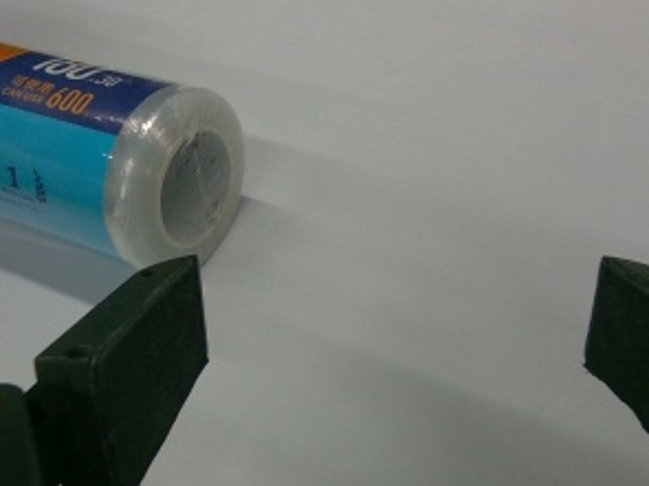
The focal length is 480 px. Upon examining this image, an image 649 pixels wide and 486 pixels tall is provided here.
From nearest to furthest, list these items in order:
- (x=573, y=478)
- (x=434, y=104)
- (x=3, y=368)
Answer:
(x=573, y=478) < (x=3, y=368) < (x=434, y=104)

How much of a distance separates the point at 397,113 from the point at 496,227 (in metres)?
0.078

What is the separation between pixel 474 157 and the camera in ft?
0.690

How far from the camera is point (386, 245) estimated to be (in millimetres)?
188

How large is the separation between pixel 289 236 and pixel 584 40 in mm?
198

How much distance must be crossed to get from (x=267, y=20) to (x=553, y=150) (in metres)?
0.180

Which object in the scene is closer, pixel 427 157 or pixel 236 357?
pixel 236 357

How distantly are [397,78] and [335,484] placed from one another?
192 millimetres

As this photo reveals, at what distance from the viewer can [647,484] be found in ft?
0.437

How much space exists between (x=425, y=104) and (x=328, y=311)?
12.0cm

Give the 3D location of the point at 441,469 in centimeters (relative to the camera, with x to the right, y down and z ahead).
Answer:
(3.5, 6.8, 14.1)

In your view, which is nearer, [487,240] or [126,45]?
[487,240]

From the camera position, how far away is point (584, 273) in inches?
6.81

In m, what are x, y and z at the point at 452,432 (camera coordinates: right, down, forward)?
(0.040, 0.059, 0.147)

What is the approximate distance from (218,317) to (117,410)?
11.1 centimetres

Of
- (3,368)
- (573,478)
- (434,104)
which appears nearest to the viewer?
(573,478)

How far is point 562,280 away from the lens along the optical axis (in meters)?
0.172

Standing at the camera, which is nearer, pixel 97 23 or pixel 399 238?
pixel 399 238

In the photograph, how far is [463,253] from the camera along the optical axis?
18.3 centimetres

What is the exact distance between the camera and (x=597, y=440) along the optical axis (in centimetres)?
14.1

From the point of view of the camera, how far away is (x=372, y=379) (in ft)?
0.521

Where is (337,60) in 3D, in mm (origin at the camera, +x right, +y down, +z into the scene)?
(8, -99, 259)

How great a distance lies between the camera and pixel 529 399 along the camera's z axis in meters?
0.150
